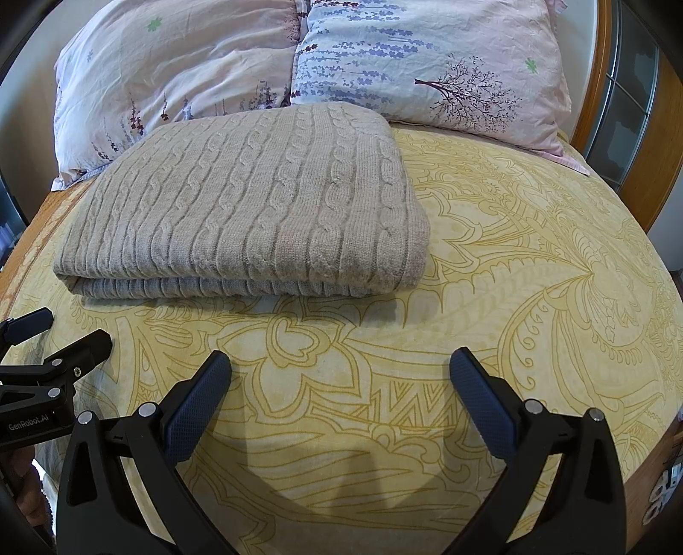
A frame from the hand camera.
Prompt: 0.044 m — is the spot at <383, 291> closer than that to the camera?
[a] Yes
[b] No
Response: [b]

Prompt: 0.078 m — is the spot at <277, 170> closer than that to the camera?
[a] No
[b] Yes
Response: [a]

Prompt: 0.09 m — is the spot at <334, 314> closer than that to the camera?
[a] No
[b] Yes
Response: [a]

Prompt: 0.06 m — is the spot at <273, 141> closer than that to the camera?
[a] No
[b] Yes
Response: [a]

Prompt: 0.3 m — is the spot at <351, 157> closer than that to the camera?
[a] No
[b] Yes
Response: [b]

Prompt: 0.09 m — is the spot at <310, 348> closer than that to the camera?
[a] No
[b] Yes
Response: [a]

